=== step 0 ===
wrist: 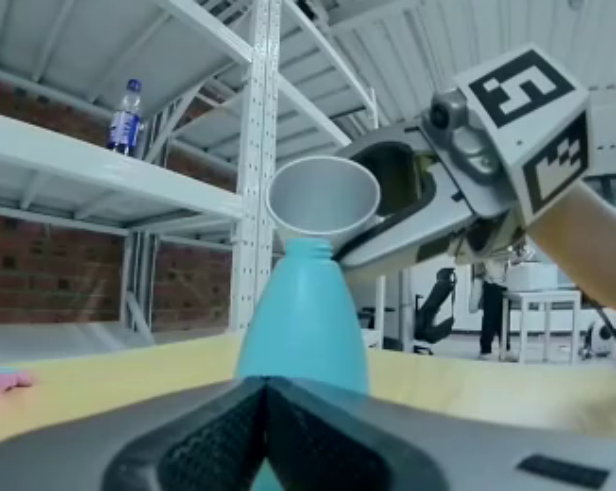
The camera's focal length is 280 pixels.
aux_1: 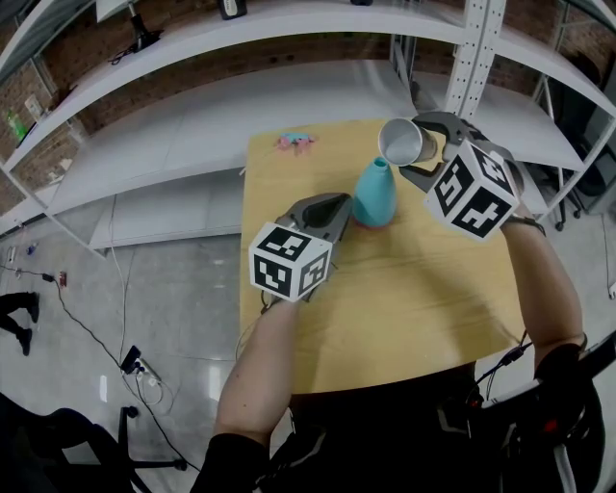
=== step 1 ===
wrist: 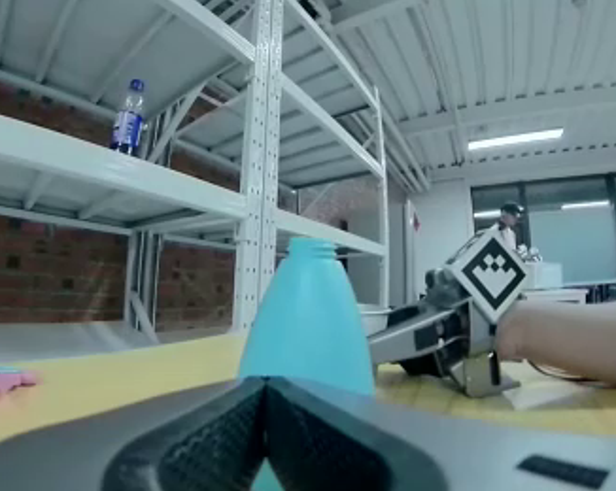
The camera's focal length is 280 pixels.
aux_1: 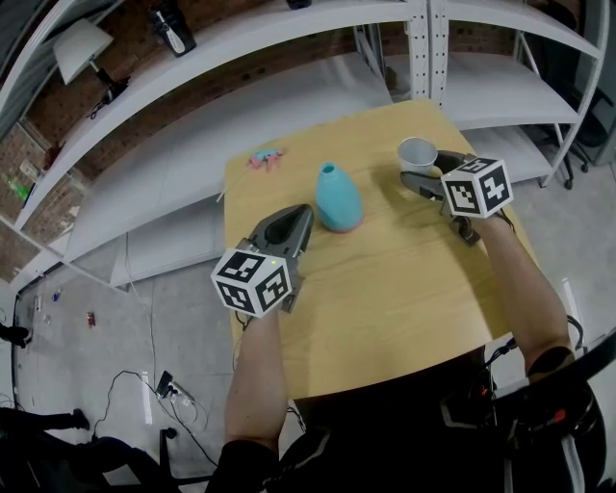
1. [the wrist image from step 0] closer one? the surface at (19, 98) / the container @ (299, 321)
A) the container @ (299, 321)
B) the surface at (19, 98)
A) the container @ (299, 321)
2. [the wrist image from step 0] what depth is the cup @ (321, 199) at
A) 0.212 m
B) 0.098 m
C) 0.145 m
A) 0.212 m
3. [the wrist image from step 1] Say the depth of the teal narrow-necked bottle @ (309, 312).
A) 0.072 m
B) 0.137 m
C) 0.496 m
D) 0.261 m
B) 0.137 m
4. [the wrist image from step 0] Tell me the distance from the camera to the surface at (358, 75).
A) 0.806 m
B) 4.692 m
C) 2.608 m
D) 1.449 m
C) 2.608 m
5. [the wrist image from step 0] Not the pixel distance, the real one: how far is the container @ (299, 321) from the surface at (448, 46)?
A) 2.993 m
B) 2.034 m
A) 2.993 m
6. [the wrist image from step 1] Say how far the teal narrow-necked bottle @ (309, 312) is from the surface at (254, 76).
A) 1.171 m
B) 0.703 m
B) 0.703 m
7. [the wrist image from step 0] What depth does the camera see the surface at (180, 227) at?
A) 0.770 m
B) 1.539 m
A) 0.770 m
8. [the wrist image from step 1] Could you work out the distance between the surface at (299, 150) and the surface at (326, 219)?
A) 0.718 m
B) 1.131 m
B) 1.131 m
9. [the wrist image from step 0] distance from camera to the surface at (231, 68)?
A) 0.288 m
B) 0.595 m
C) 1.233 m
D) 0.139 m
C) 1.233 m
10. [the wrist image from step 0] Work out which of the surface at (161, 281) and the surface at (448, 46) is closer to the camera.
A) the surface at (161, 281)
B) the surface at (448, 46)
A) the surface at (161, 281)
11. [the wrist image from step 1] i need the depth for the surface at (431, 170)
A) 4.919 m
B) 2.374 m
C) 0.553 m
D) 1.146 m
A) 4.919 m
